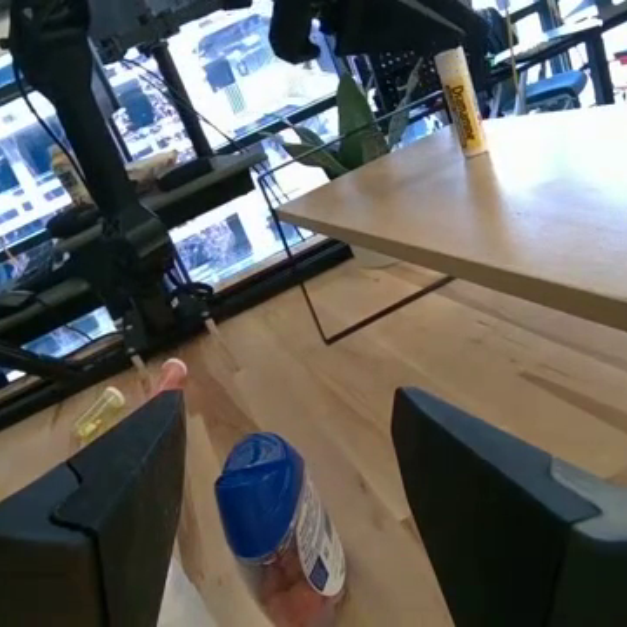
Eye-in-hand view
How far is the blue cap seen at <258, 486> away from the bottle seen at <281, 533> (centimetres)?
2.3 cm

